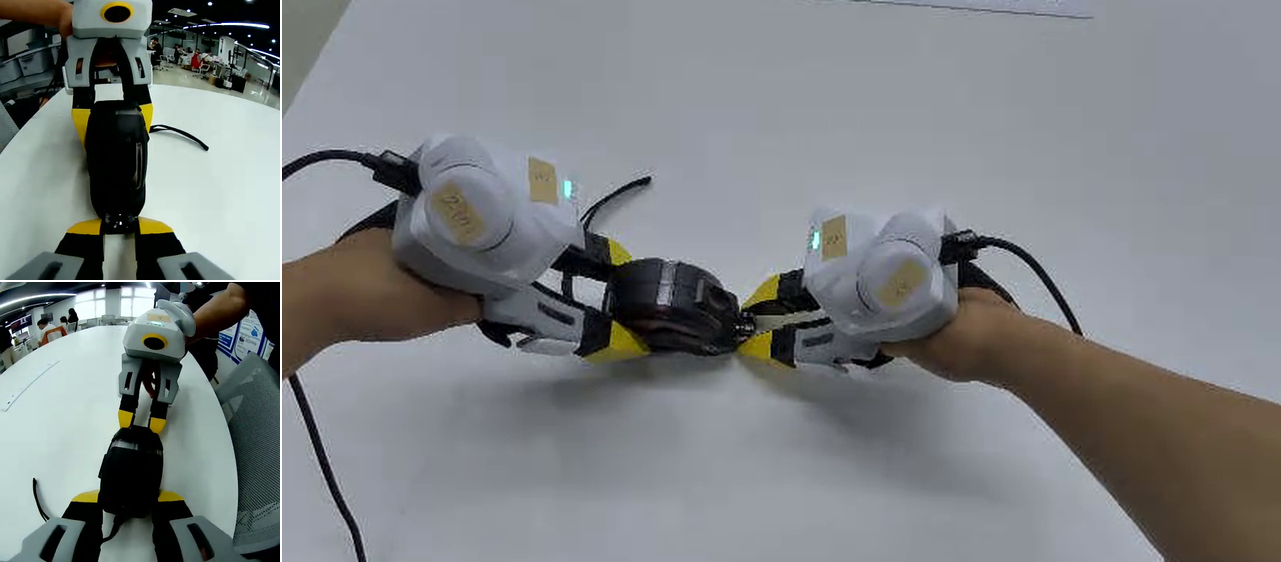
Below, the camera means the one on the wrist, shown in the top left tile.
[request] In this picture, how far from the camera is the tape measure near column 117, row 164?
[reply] 10.1 cm
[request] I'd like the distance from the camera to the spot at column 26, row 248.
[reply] 7.8 cm
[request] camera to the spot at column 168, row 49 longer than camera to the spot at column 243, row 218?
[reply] yes
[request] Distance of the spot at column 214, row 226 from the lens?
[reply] 12.0 cm
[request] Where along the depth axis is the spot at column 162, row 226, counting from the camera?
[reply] 8.8 cm
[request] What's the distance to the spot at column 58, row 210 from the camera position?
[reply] 12.0 cm
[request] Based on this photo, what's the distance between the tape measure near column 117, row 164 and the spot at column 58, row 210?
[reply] 8.4 cm
